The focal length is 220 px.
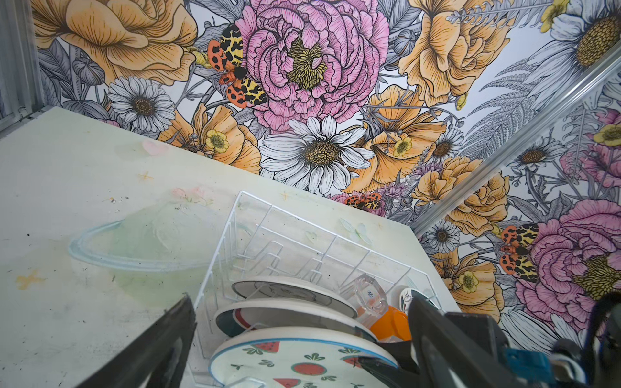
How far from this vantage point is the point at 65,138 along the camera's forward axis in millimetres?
411

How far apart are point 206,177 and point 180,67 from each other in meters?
0.227

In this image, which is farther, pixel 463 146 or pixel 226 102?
pixel 463 146

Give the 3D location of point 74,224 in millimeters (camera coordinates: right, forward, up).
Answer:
(-340, 325, -53)

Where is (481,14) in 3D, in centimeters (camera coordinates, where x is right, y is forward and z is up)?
(40.0, 48.6, 36.0)

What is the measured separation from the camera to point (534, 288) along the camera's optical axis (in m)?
0.603

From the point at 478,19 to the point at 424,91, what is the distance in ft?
0.538

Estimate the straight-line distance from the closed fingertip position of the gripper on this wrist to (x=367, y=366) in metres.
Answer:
0.167

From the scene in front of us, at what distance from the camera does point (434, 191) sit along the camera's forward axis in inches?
32.49

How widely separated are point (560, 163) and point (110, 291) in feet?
3.497

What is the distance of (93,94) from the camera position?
18.43 inches

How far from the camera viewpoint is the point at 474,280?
0.727 metres

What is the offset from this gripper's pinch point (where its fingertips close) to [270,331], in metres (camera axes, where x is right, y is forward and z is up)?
(-0.027, 0.096, -0.067)

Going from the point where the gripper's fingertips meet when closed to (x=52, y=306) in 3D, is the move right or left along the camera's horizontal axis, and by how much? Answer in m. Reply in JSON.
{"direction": "left", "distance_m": 0.295}

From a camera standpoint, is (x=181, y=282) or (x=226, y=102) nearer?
(x=181, y=282)

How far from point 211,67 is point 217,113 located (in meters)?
0.098

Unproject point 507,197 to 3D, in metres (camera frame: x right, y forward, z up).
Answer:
(0.667, 0.705, -0.031)

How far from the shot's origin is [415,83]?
559 millimetres

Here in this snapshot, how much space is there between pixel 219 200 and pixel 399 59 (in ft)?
1.723

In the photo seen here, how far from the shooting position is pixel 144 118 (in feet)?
1.690

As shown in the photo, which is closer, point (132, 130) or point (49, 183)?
point (49, 183)

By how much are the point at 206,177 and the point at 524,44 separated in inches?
33.08

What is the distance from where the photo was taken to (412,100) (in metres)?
0.586

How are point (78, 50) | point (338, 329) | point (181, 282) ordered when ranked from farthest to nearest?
point (78, 50)
point (181, 282)
point (338, 329)

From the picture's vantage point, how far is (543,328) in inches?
22.45

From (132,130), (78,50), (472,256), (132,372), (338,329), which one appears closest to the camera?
(132,372)

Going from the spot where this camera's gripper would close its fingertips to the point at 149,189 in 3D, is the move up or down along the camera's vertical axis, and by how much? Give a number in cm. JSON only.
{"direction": "up", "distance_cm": 4.6}
